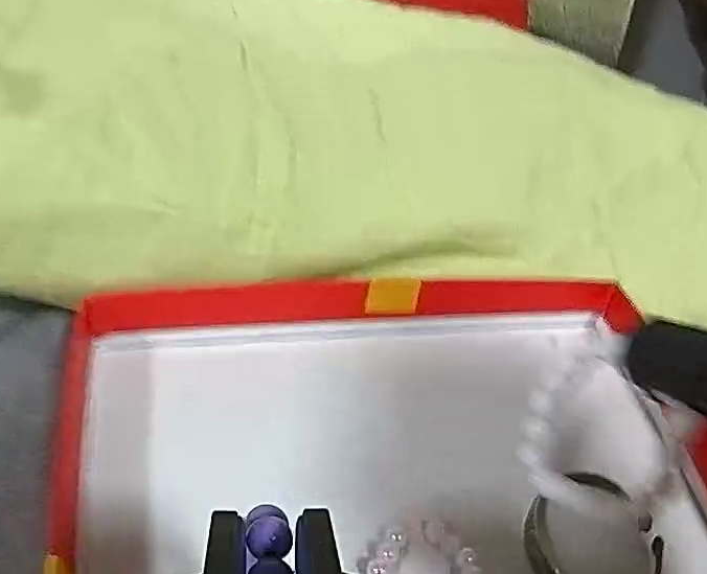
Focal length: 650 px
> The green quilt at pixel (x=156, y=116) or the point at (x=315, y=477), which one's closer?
the point at (x=315, y=477)
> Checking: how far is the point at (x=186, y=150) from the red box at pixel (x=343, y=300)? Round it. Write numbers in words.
ten centimetres
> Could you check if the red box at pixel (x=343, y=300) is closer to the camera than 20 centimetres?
no
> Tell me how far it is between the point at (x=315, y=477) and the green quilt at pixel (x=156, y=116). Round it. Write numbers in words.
seventeen centimetres
